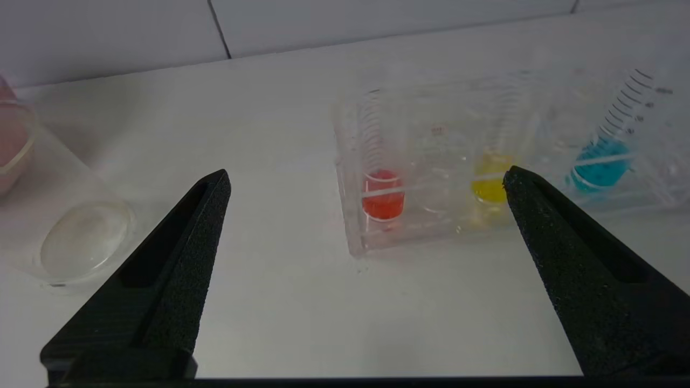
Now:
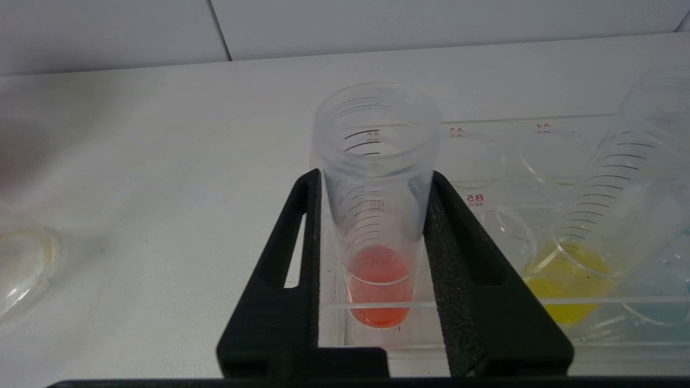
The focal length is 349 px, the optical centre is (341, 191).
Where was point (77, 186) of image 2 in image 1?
[130, 166]
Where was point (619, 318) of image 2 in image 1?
hidden
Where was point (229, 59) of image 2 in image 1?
[229, 57]
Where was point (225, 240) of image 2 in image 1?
[262, 190]
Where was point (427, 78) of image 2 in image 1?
[393, 60]
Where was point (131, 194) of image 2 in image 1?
[178, 168]
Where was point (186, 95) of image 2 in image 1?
[200, 88]
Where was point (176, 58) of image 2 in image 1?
[184, 59]
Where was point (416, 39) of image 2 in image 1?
[381, 29]
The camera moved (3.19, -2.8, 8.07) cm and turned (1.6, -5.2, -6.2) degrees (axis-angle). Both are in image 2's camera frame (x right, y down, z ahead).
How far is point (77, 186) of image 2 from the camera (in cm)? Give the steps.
Match in image 1: (130, 166)
Lens distortion: small
With the camera's turn undone = (130, 166) rotated by (-1.6, 5.2, 6.2) degrees = (175, 157)
Shift in x = 175 - 77 = 98 px
Pixels from centre = 175 - 341 = -166 px
Depth = (focal length · move right - pixels from centre · move ahead) / shift = (349 · 3.19 - (-166) · 8.07) / 98 = (1113.31 - (-1339.62)) / 98 = 2452.93 / 98 = 25.0 cm
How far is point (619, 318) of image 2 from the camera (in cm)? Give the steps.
Match in image 1: hidden, so can't triangulate
Depth by eye ≈ 16.9 cm
